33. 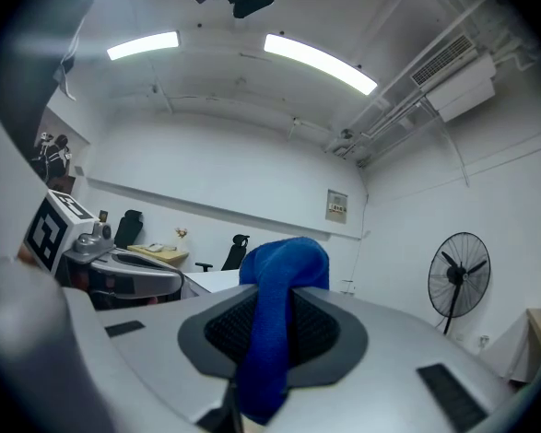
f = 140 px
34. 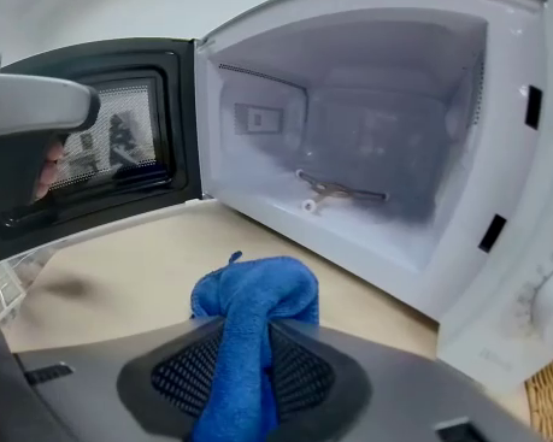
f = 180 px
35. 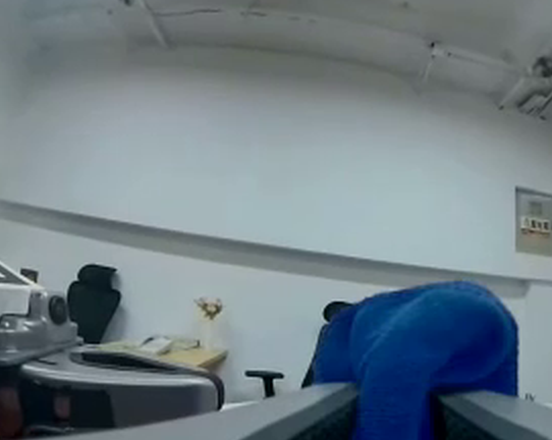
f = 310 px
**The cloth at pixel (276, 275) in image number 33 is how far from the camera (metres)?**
around 0.10 m

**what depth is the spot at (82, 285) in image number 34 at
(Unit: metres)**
around 0.12 m

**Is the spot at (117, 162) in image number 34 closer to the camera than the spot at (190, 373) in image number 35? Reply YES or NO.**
NO

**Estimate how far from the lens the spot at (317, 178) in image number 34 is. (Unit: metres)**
around 0.34 m

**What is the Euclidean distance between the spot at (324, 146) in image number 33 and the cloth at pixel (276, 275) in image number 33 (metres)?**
around 2.87 m

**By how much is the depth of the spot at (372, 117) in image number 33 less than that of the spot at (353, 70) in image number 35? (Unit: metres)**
0.82 m

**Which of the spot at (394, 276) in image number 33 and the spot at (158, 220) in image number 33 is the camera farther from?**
the spot at (158, 220) in image number 33

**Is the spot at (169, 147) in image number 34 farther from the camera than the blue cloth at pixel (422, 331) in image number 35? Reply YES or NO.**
YES

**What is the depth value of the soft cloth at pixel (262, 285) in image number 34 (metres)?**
around 0.10 m

